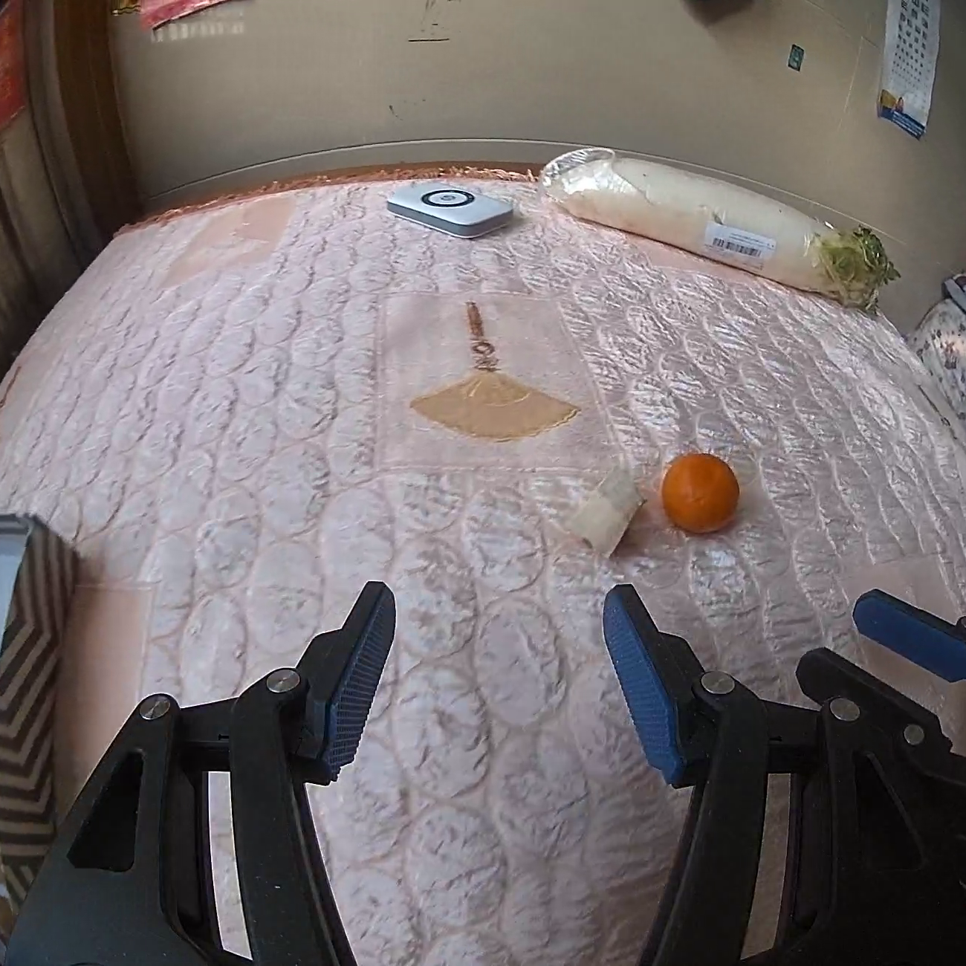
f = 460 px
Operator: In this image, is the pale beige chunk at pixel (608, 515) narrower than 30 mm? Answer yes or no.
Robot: Yes
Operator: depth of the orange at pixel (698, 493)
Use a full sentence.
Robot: The z-distance from the camera to the orange at pixel (698, 493) is 163 mm.
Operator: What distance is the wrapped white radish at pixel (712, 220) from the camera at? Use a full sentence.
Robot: The wrapped white radish at pixel (712, 220) is at a depth of 279 mm.
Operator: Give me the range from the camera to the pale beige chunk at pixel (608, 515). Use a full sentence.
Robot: Seen from the camera, the pale beige chunk at pixel (608, 515) lies at a depth of 152 mm.
